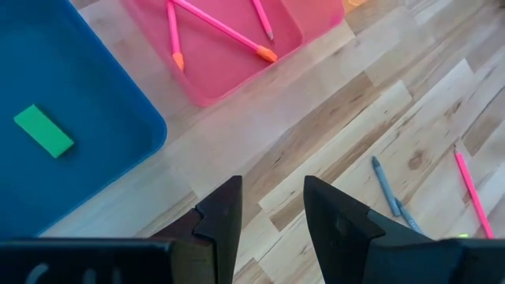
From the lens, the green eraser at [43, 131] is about 22.4cm away.
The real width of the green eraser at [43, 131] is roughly 2.1cm.
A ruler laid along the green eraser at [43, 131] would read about 4.9cm.
